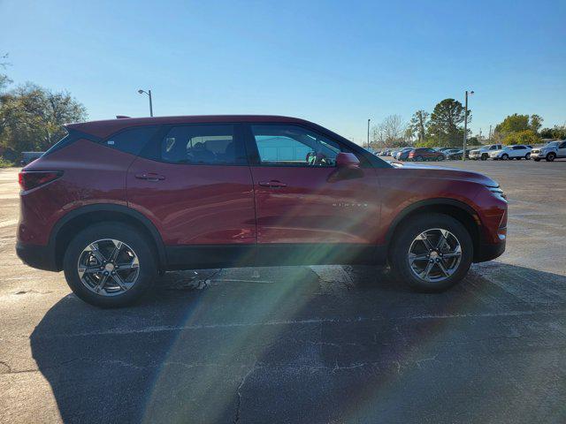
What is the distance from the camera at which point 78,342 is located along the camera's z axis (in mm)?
3000

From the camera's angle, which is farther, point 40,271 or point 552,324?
point 40,271

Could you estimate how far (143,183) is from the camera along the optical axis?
11.1 feet

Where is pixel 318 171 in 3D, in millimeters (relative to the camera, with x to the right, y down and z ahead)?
(348, -391, 3553)

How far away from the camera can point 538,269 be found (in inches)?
181

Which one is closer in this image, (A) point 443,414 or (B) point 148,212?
(A) point 443,414

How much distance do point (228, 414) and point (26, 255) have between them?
102 inches

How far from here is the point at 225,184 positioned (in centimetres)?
345

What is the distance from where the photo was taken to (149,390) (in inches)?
93.0

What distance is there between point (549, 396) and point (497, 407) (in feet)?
1.23

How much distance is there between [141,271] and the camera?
11.6 feet

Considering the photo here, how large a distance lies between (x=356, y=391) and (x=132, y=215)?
2450 mm

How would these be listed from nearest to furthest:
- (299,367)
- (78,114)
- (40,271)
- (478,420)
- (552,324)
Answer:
1. (478,420)
2. (299,367)
3. (552,324)
4. (40,271)
5. (78,114)

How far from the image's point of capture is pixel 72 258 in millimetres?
3447

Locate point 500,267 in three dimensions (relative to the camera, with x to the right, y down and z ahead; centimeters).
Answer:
(282, 72, 476)

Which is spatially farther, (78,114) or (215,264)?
(78,114)

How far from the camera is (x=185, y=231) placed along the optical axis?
11.4 feet

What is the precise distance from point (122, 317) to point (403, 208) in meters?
2.92

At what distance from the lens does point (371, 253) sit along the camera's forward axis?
3703 mm

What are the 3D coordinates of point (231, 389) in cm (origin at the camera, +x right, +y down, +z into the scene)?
(-34, 115, 238)

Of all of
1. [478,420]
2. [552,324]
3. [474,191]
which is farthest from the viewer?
[474,191]

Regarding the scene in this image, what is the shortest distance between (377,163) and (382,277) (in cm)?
149

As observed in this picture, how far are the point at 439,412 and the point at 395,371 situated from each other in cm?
44
